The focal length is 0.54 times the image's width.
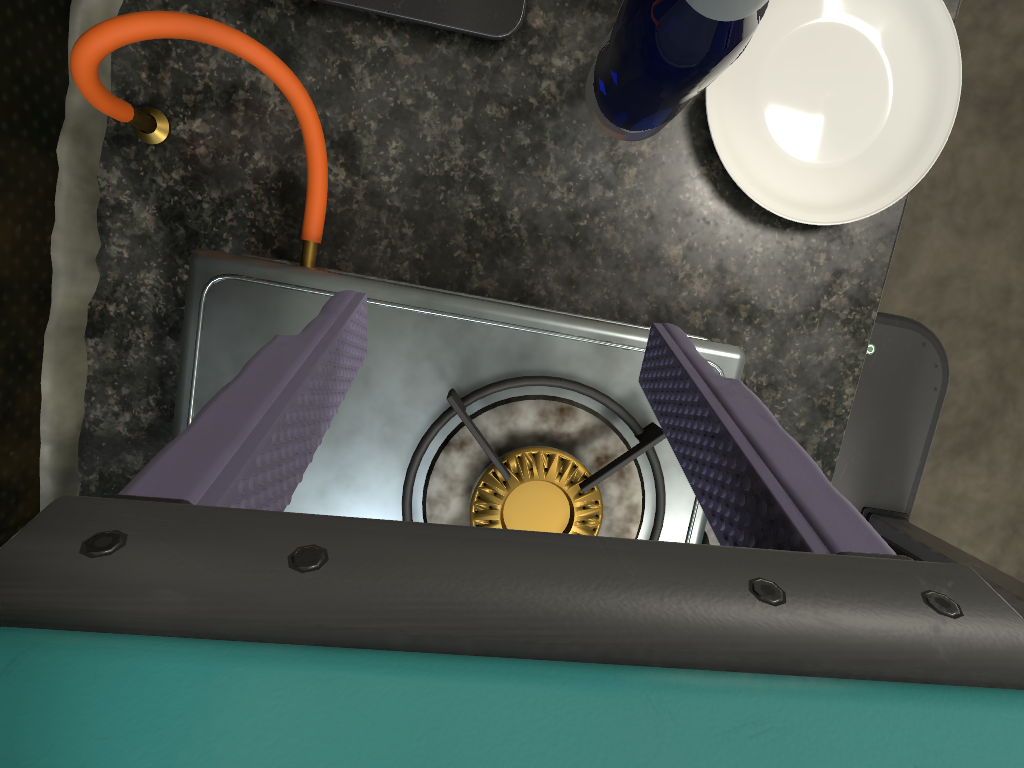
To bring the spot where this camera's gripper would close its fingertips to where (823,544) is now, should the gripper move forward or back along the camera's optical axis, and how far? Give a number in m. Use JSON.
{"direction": "back", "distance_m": 0.105}

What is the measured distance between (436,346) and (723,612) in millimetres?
322

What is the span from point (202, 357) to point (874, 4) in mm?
552

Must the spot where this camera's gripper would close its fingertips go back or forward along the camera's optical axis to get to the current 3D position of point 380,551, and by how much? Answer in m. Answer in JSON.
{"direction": "back", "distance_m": 0.135}

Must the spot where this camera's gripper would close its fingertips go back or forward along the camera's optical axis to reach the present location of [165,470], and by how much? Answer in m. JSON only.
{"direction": "back", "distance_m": 0.109}

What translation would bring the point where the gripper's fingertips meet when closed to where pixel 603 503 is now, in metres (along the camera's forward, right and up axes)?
(0.193, 0.065, -0.100)

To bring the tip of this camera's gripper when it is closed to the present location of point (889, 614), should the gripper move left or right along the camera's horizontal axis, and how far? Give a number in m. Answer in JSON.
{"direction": "right", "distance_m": 0.050}

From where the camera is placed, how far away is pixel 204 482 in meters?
0.097

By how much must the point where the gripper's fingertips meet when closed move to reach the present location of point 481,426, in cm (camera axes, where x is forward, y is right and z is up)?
(17.8, -1.9, -4.5)

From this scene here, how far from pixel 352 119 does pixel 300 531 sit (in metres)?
0.435

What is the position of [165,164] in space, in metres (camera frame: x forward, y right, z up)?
(0.435, -0.263, 0.167)

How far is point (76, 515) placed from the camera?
7.2 centimetres

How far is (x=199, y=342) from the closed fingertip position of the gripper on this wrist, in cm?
25.8

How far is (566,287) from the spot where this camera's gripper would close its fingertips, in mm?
268

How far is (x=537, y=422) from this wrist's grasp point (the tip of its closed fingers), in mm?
186

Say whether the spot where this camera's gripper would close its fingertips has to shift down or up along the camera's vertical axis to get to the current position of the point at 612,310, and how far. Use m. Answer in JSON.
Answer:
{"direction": "up", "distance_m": 0.044}

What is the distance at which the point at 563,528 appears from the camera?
387mm

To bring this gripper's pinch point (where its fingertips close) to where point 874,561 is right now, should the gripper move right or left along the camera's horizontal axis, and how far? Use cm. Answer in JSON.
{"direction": "right", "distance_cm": 5.3}

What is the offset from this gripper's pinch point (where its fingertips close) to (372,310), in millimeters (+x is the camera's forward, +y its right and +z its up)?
(166, -90, 31)

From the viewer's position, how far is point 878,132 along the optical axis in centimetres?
45.3
